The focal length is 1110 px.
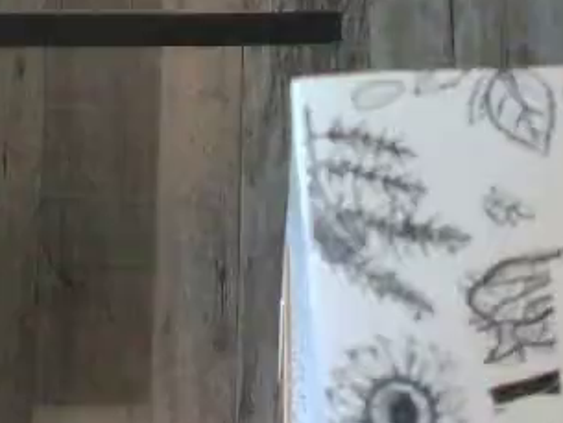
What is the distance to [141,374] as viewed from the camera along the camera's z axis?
0.614m

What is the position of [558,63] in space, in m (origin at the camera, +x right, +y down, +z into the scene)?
(0.158, -0.084, 0.632)

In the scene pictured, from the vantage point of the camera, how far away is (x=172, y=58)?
0.625 m

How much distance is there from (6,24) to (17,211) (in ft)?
0.347

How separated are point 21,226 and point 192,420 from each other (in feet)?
0.467

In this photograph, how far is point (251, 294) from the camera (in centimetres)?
61.9

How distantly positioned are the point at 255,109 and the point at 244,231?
0.226 ft

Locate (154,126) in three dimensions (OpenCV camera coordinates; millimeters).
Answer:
(-72, -48, 623)

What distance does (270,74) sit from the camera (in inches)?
24.64

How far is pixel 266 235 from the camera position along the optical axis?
2.037ft

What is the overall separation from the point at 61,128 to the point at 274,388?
0.611 ft

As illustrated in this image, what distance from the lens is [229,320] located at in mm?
618

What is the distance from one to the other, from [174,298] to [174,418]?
6.4 cm

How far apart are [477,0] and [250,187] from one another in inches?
6.63

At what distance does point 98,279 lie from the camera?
0.617 m

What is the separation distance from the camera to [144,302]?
2.024ft

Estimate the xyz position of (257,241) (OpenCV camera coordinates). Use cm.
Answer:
(-1.3, 1.6, 62.0)

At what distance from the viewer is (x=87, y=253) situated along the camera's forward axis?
618 millimetres
